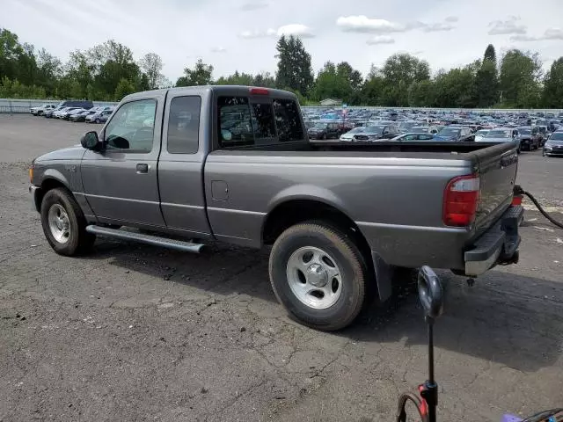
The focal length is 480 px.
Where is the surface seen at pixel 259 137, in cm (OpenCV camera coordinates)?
(-24, -80, 520)

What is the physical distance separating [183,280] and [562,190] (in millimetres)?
11536

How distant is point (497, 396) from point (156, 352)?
2.47m

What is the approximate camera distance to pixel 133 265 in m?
5.88

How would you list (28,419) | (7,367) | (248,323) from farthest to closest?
1. (248,323)
2. (7,367)
3. (28,419)

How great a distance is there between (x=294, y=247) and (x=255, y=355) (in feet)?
3.13

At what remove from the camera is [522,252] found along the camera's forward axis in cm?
622

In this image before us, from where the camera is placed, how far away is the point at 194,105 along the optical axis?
15.4 feet

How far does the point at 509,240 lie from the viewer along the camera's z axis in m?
4.09

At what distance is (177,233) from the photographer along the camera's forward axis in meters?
5.00

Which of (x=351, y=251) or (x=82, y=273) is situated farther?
(x=82, y=273)

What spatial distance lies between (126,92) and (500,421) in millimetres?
83818

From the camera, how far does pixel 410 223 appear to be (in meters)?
3.44

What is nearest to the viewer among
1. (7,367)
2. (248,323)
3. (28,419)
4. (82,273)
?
(28,419)

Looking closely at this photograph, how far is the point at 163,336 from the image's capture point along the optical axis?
398cm

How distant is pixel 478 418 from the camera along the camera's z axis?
290 cm

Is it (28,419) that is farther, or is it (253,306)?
(253,306)

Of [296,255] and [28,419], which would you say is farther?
[296,255]

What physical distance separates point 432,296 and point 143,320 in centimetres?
312

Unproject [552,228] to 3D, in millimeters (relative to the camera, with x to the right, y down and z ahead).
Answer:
(4296, 272, 7562)

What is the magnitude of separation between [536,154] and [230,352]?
30296 millimetres

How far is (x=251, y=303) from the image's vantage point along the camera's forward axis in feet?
15.3

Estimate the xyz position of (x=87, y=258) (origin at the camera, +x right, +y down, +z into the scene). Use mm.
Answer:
(-2485, 614, 6102)
